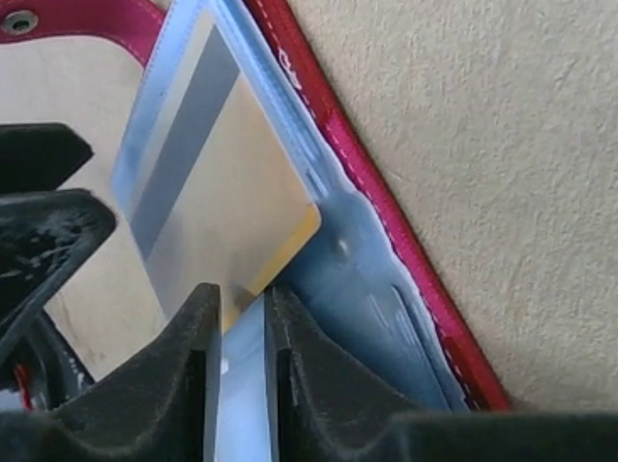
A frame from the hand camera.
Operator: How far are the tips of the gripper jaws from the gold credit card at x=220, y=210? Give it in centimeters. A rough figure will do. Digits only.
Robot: 2
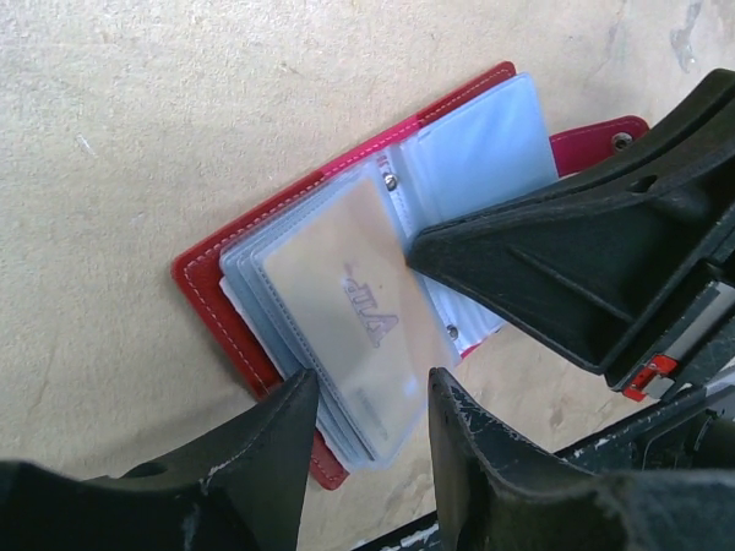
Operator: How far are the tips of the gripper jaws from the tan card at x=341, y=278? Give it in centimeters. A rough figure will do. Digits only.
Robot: 3
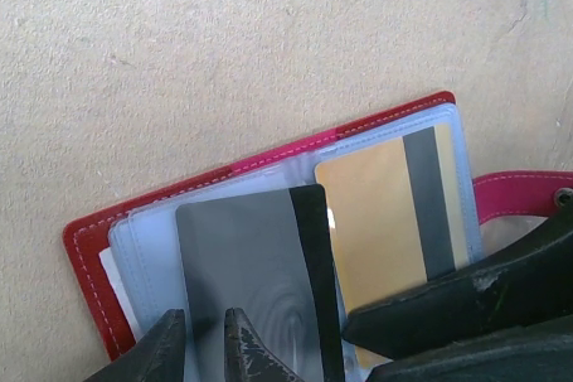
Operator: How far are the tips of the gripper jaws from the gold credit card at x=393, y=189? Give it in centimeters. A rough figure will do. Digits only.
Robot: 9
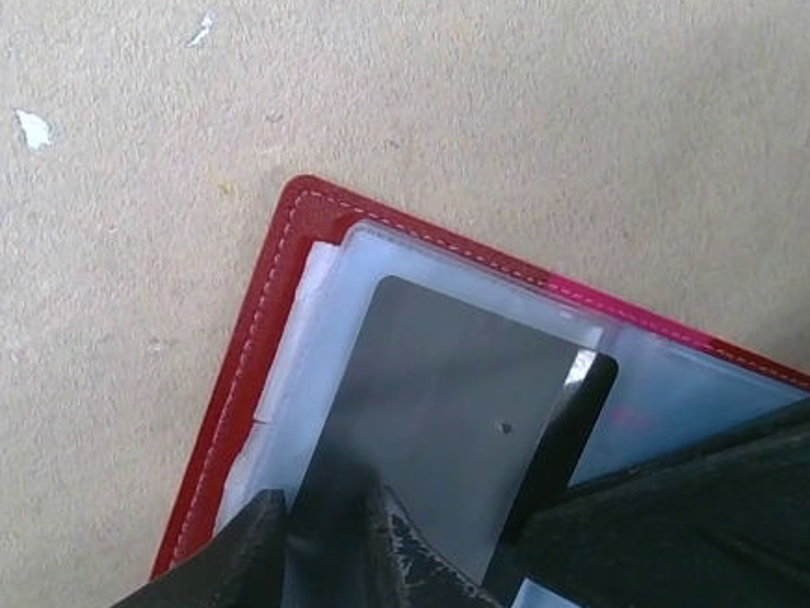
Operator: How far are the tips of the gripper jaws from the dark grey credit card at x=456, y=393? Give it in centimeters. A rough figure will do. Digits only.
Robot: 4
